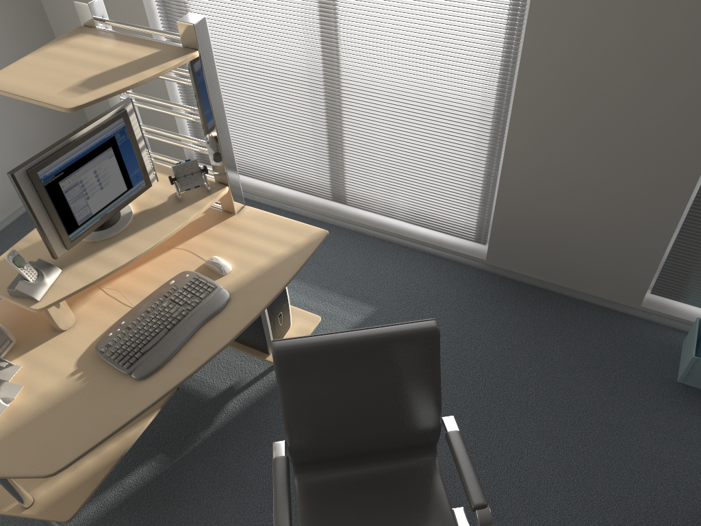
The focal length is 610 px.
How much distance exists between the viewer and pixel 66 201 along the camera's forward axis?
6.87 ft

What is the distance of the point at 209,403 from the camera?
2.80 metres

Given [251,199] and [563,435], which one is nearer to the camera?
[563,435]

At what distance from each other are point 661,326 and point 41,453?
2763 millimetres

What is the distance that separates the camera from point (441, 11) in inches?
102

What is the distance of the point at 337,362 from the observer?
5.72ft

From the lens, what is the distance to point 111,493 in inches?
99.0

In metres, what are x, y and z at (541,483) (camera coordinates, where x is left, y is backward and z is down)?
(-0.78, -2.48, 0.90)

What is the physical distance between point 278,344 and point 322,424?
0.99ft

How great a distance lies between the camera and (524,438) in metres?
2.62

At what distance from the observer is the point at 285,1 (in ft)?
9.45

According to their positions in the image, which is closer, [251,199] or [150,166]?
[150,166]

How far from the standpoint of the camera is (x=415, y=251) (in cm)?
346

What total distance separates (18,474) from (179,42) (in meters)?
2.42

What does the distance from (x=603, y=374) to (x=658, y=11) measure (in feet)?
5.14

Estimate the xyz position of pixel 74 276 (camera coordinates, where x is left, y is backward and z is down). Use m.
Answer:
(0.98, -2.16, 0.05)

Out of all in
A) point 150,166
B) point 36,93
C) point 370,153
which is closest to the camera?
point 36,93

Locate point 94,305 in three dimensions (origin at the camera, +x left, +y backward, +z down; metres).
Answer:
(0.96, -2.27, 0.16)

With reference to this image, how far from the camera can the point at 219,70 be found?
3.37 m

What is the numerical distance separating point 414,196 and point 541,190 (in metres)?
0.72

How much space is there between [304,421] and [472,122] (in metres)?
1.72

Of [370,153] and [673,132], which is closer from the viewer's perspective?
[673,132]

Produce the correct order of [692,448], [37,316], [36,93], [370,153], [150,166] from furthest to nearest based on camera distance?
[370,153] > [692,448] > [150,166] > [37,316] > [36,93]
